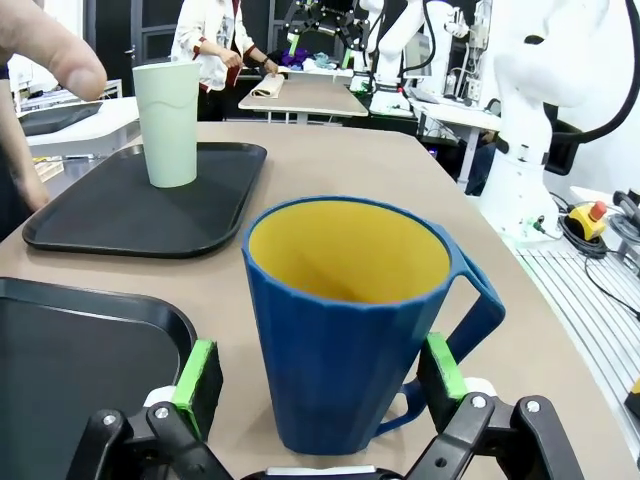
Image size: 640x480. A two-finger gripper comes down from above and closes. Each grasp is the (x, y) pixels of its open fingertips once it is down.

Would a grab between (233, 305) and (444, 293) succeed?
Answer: Yes

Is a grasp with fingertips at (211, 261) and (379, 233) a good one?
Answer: No

